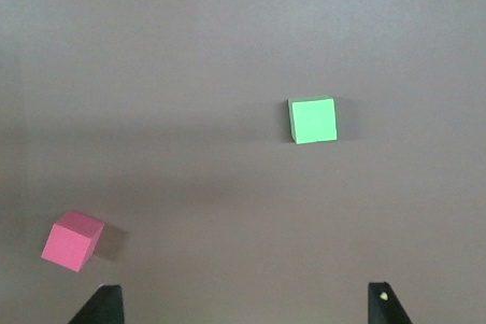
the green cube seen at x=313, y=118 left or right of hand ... Right
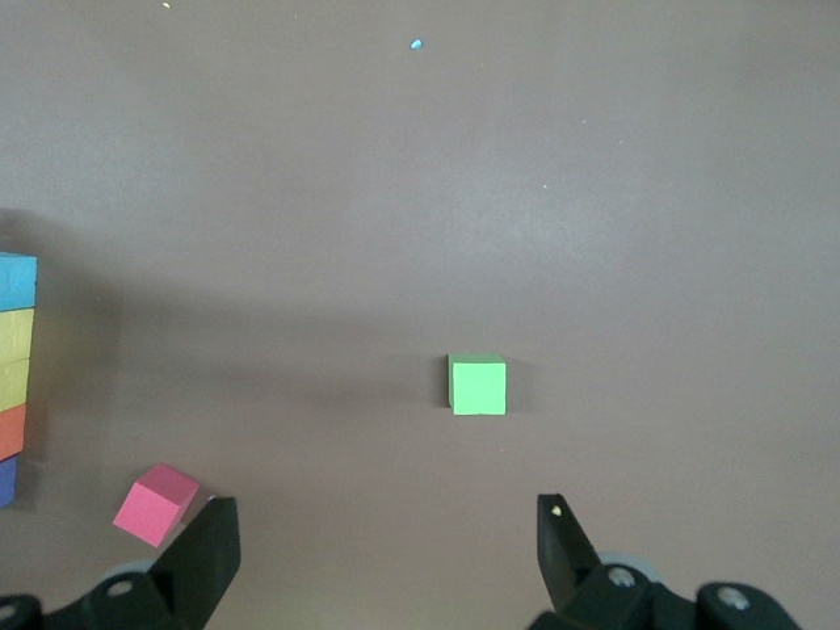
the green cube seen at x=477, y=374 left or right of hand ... Right
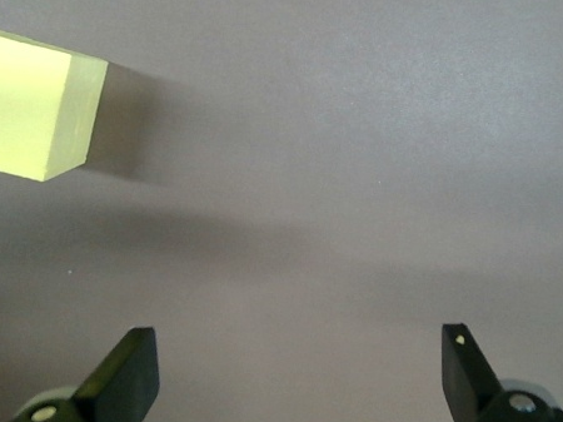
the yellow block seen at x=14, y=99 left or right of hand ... Left
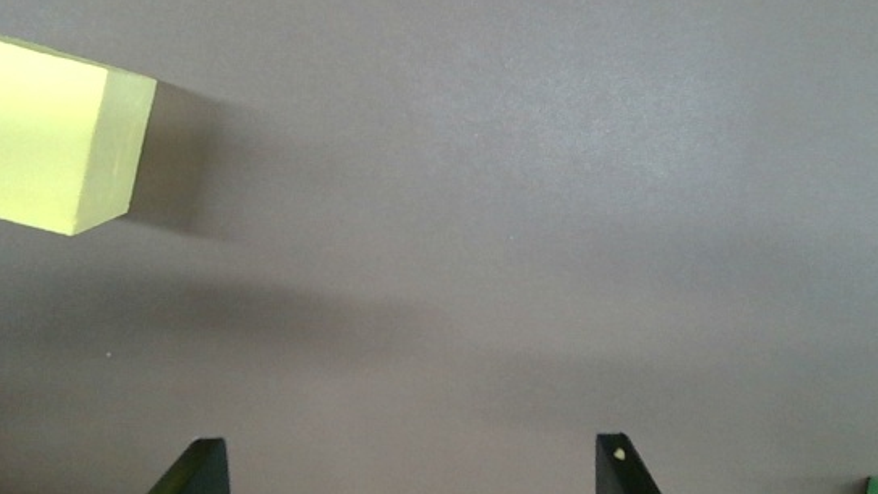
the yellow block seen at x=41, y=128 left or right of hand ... Left
